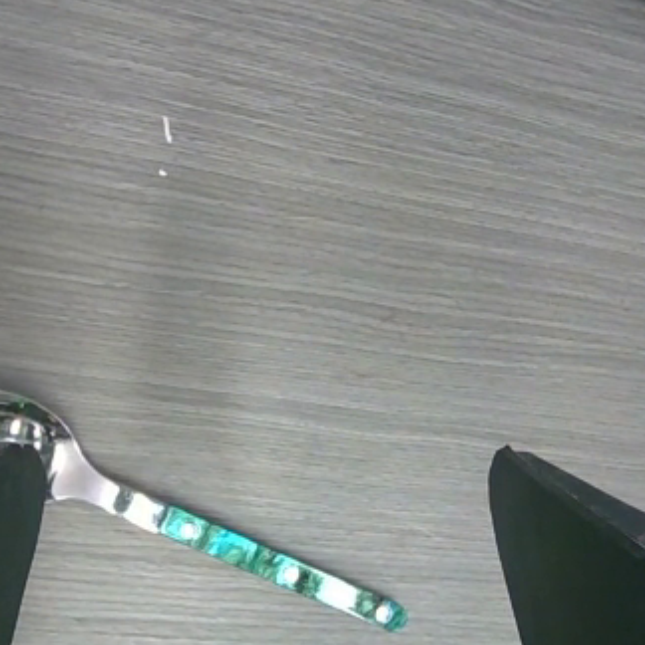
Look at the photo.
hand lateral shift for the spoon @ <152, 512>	4.7 cm left
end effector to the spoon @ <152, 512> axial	7.1 cm
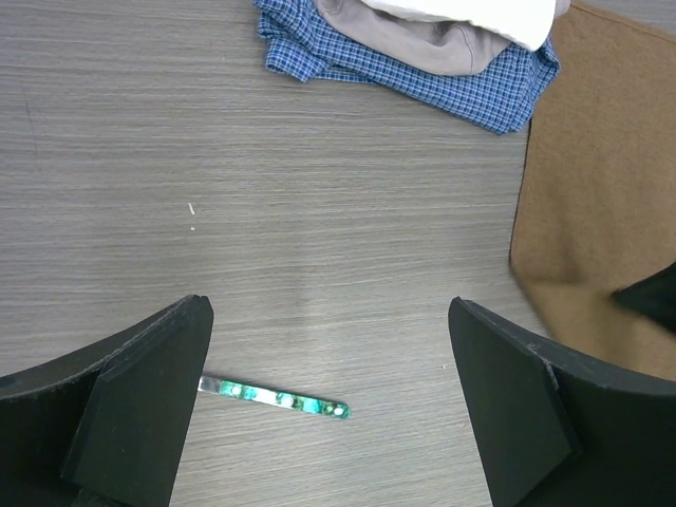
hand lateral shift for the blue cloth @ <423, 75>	8.7 cm right
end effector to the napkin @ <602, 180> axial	27.6 cm
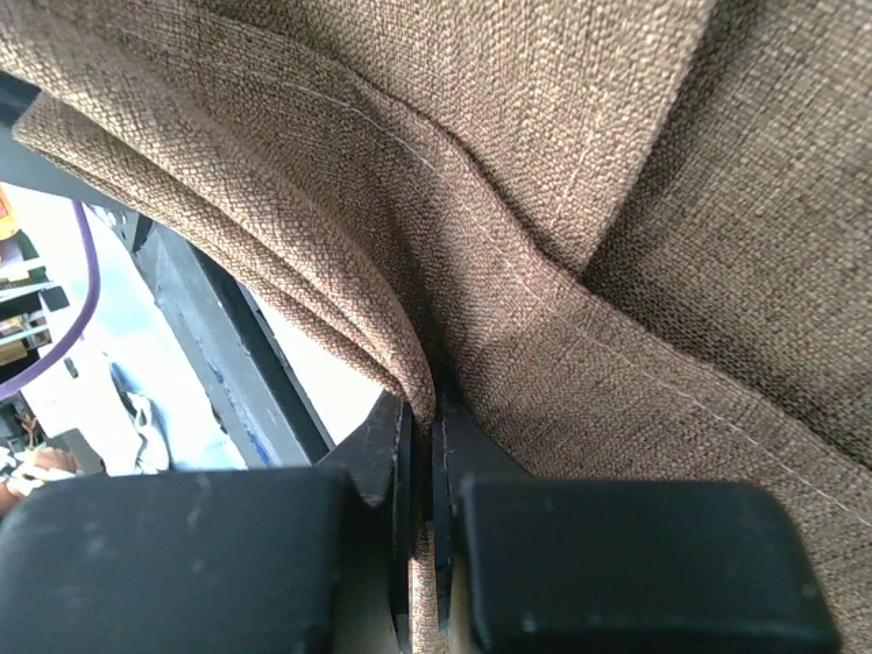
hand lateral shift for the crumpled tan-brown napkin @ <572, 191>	2.4 cm right
